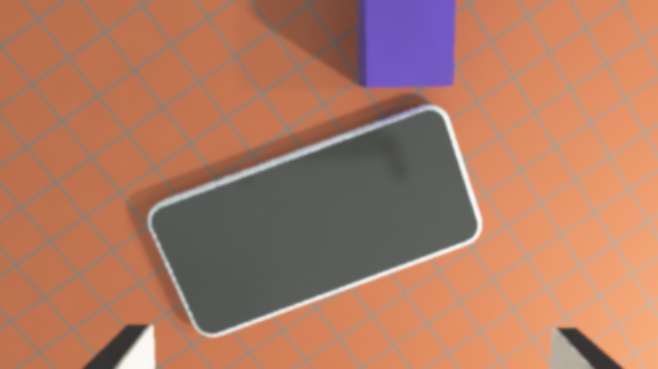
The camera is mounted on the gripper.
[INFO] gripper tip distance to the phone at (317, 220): 11.1 cm.
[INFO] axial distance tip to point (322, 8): 11.5 cm.
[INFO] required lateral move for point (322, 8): Left.
